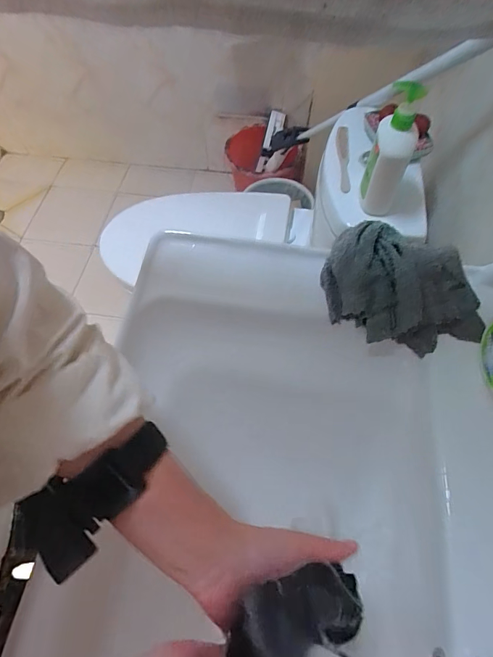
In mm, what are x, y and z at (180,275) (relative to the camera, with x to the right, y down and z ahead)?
(-80, -64, 489)

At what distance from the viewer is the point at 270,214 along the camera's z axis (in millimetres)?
1065

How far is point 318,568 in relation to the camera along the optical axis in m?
0.309

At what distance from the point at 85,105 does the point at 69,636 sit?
1772mm

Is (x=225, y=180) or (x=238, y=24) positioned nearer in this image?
(x=238, y=24)

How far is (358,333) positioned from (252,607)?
11.05 inches

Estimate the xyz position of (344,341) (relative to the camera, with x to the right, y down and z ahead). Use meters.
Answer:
(0.111, 0.014, 0.461)

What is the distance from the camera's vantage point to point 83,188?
188.8cm

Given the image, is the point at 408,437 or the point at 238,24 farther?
the point at 408,437

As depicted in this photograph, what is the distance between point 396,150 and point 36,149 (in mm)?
1745

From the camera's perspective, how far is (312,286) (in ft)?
1.559

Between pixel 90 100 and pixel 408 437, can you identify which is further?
pixel 90 100

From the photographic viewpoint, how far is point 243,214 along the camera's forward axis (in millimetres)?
1068

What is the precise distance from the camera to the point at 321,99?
1266 mm

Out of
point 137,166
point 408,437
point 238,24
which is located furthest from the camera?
point 137,166

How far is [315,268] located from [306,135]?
75.1 centimetres

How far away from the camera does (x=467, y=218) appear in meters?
0.662

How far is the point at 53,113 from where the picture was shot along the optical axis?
1651mm

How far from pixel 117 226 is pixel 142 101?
2.420 ft

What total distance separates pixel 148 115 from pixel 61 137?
445 millimetres

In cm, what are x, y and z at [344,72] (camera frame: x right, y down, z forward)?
(26.3, -69.0, 109.6)

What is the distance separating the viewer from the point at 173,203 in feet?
3.512

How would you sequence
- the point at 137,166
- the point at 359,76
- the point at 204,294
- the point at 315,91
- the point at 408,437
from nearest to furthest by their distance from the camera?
1. the point at 408,437
2. the point at 204,294
3. the point at 359,76
4. the point at 315,91
5. the point at 137,166
